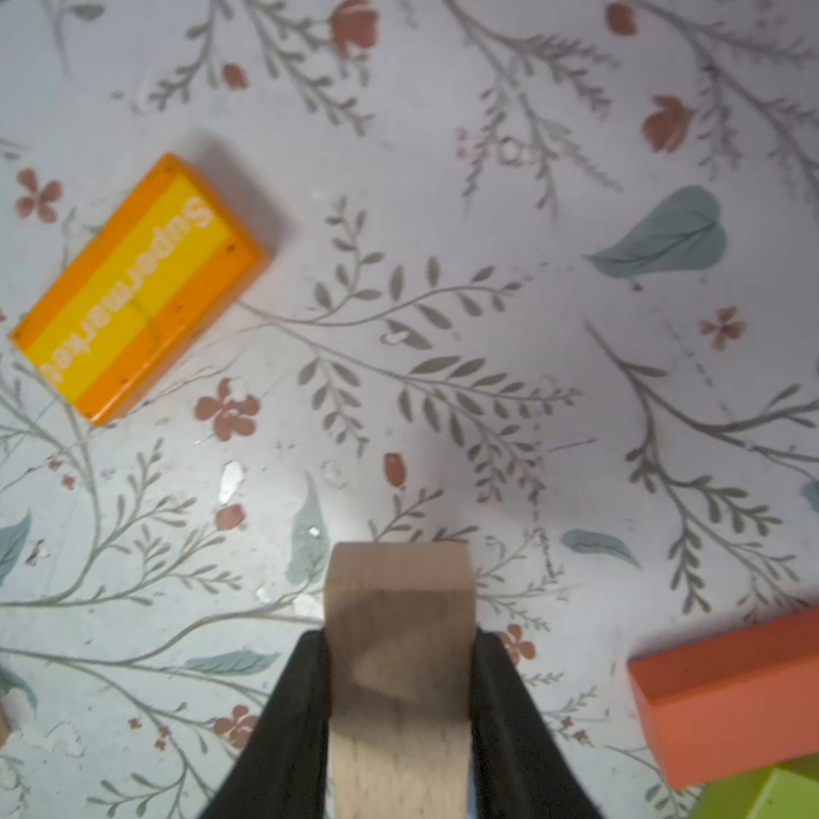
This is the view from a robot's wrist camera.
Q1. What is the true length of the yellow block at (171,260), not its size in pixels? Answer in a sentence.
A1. In real life, the yellow block at (171,260) is about 5.9 cm long.

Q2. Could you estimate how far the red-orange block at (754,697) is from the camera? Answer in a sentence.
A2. In this image, the depth of the red-orange block at (754,697) is roughly 12.3 cm.

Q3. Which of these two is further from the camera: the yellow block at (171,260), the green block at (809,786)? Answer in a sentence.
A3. In terms of distance to the camera, between the yellow block at (171,260) and the green block at (809,786) the larger belongs to the green block.

